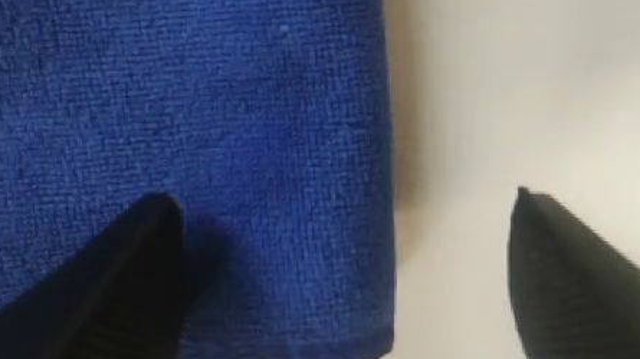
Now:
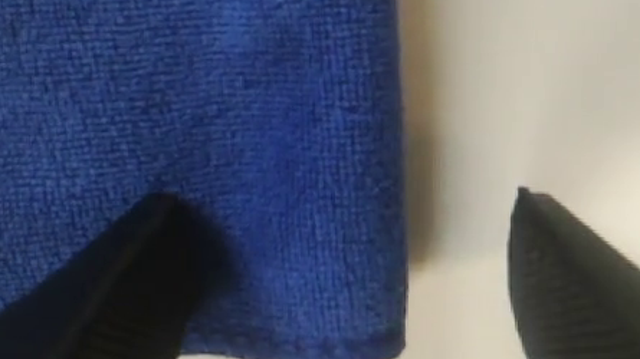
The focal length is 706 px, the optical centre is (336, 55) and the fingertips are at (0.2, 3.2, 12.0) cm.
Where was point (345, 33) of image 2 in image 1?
[347, 56]
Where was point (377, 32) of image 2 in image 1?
[374, 54]
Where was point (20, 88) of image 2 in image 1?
[46, 114]
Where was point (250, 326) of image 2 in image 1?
[259, 345]
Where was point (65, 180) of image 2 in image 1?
[85, 196]
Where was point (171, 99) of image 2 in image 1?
[180, 122]
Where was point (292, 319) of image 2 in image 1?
[308, 330]
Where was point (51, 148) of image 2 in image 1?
[72, 167]
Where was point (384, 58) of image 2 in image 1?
[380, 77]
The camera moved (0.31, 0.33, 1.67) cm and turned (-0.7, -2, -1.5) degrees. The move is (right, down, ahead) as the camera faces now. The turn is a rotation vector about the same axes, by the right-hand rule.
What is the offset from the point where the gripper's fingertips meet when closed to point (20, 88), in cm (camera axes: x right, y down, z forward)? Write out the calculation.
In image 1: (46, 114)
Lens distortion: small
Without the rotation = (46, 114) rotated by (0.7, 2, 1.5) degrees = (73, 97)
Shift in x = 73 - 20 = 53 px
Pixels from centre = 73 - 336 = -263 px
Depth = (focal length · move right - pixels from centre · move ahead) / shift = (706 · 0.31 - (-263) · 1.67) / 53 = (218.86 - (-439.21)) / 53 = 658.07 / 53 = 12.4 cm
Right of the camera = (x - centre x) · depth / focal length = (20 - 336) · 12.4 / 706 = -5.6 cm
Down from the camera = (y - centre y) · depth / focal length = (88 - 55) · 12.4 / 706 = 0.6 cm
From the fingertips = (right, down, depth) - fingertips = (-5.6, 0.6, 12.4) - (0.2, 3.2, 12.0) = (-5.8, -2.6, 0.4) cm
Would the fingertips close on that exact spot? no
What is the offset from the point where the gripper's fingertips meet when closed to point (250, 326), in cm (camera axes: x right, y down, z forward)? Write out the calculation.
In image 1: (259, 345)
Lens distortion: small
Without the rotation = (259, 345) rotated by (0.7, 2, 1.5) degrees = (277, 332)
Shift in x = 277 - 250 = 27 px
Pixels from centre = 277 - 336 = -59 px
Depth = (focal length · move right - pixels from centre · move ahead) / shift = (706 · 0.31 - (-59) · 1.67) / 27 = (218.86 - (-98.53)) / 27 = 317.39 / 27 = 11.8 cm
Right of the camera = (x - centre x) · depth / focal length = (250 - 336) · 11.8 / 706 = -1.4 cm
Down from the camera = (y - centre y) · depth / focal length = (326 - 55) · 11.8 / 706 = 4.5 cm
From the fingertips = (right, down, depth) - fingertips = (-1.4, 4.5, 11.8) - (0.2, 3.2, 12.0) = (-1.6, 1.3, -0.2) cm
Would the fingertips close on that exact spot? maybe
